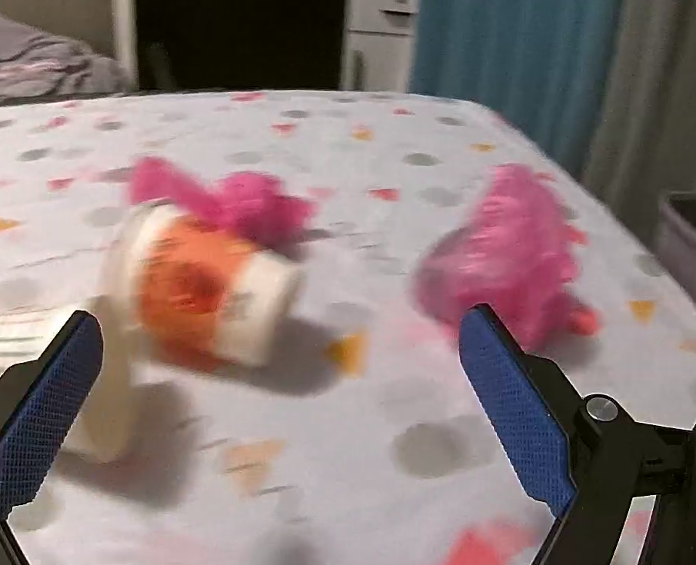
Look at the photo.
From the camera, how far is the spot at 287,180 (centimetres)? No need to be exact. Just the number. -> 40
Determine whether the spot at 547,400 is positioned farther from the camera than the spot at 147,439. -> no
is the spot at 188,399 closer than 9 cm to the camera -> no
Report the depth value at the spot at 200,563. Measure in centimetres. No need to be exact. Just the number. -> 15
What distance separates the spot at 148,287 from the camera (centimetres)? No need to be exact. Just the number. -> 20
